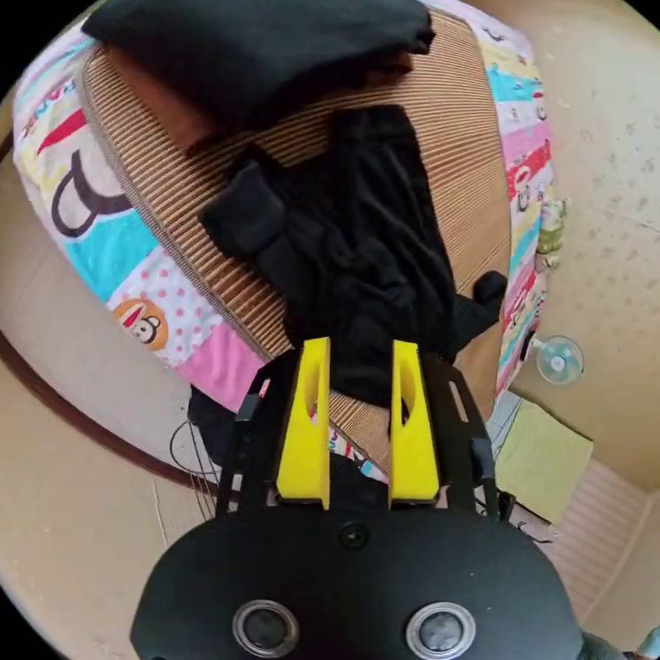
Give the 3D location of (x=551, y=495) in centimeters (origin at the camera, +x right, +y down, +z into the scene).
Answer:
(177.5, 134.6, 114.0)

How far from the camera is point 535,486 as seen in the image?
1245 mm

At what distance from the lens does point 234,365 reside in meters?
0.289

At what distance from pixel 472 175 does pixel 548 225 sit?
684 mm

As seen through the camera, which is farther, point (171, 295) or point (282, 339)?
point (282, 339)

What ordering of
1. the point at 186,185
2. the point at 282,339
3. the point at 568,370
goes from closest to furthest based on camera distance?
1. the point at 186,185
2. the point at 282,339
3. the point at 568,370

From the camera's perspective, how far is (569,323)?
97.8 cm

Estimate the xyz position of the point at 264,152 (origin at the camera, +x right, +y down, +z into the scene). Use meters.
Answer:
(-0.071, -0.178, 0.208)

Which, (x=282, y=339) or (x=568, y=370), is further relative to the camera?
(x=568, y=370)

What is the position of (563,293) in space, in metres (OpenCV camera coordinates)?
(1.253, -0.231, 0.925)

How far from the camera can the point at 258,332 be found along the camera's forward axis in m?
0.286

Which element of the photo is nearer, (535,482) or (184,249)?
(184,249)

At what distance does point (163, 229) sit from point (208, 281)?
0.228 feet

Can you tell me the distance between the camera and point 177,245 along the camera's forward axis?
0.202 metres

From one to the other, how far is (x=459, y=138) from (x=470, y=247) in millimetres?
227

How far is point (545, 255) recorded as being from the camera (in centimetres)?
77.5

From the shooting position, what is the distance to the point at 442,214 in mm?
364

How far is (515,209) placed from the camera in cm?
53.8

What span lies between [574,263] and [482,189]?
0.936 metres

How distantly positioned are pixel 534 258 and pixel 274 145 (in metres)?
1.134

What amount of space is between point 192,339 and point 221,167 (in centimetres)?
17.7

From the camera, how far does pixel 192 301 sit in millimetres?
233

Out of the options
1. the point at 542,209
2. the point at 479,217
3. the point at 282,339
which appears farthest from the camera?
the point at 542,209
